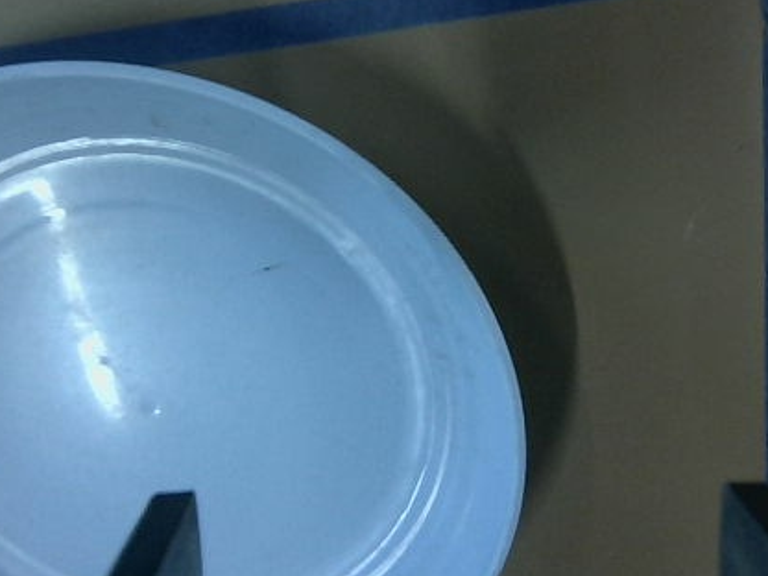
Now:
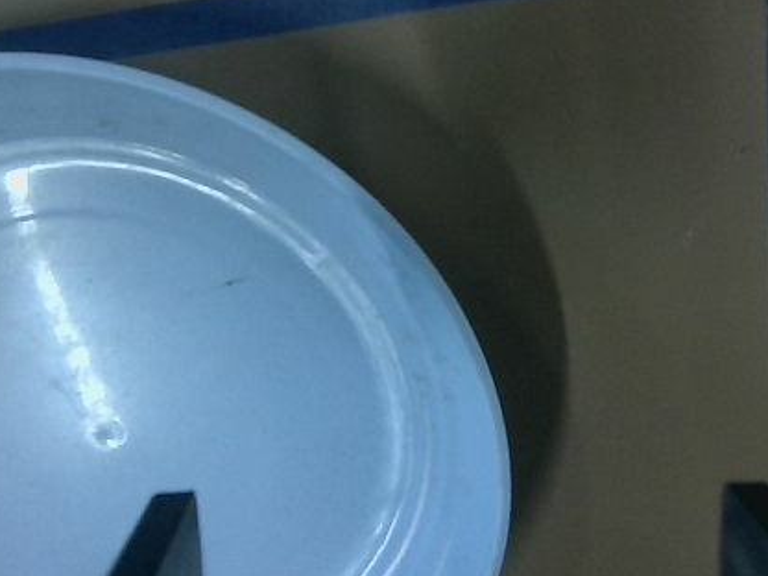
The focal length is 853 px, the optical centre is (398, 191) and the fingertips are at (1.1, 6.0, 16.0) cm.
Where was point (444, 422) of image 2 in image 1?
[464, 396]
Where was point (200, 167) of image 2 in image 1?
[242, 163]
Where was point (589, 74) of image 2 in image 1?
[600, 80]
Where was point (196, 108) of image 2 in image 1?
[240, 109]
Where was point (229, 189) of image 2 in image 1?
[269, 183]
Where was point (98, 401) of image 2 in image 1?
[144, 377]
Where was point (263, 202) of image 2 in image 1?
[299, 195]
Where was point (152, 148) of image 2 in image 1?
[199, 146]
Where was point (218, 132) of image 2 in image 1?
[260, 130]
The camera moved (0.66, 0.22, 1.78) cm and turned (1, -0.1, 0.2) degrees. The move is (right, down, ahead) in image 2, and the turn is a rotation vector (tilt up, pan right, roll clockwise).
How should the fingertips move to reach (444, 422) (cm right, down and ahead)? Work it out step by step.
Same point in image 1: (464, 396)
Lens distortion: small
Corrected for the turn = (464, 396) rotated by (-1, 0.1, -0.2) degrees = (467, 412)
Parallax in x = 467 - 444 = 23 px
Pixels from centre = 467 - 398 = 69 px
Depth = (focal length * move right - pixels from centre * move ahead) / parallax = (853 * 0.66 - 69 * 1.78) / 23 = (562.98 - 122.82) / 23 = 440.16 / 23 = 19.1 cm
Right of the camera = (x - centre x) * depth / focal length = (444 - 398) * 19.1 / 853 = 1.0 cm
Down from the camera = (y - centre y) * depth / focal length = (422 - 191) * 19.1 / 853 = 5.2 cm
Offset = (right, down, depth) - fingertips = (1.0, 5.2, 19.1) - (1.1, 6.0, 16.0) = (-0.1, -0.8, 3.1) cm
Would closing now pinch that exact spot? no
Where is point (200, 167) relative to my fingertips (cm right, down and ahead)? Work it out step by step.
Same point in image 1: (242, 163)
Lens distortion: small
Corrected for the turn = (242, 163) rotated by (-1, 0.1, -0.2) degrees = (244, 178)
Parallax in x = 244 - 200 = 44 px
Pixels from centre = 244 - 398 = -154 px
Depth = (focal length * move right - pixels from centre * move ahead) / parallax = (853 * 0.66 - (-154) * 1.78) / 44 = (562.98 - (-274.12)) / 44 = 837.1 / 44 = 19.0 cm
Right of the camera = (x - centre x) * depth / focal length = (200 - 398) * 19.0 / 853 = -4.4 cm
Down from the camera = (y - centre y) * depth / focal length = (167 - 191) * 19.0 / 853 = -0.5 cm
Offset = (right, down, depth) - fingertips = (-4.4, -0.5, 19.0) - (1.1, 6.0, 16.0) = (-5.5, -6.5, 3.0) cm
Would closing now pinch that exact spot? no
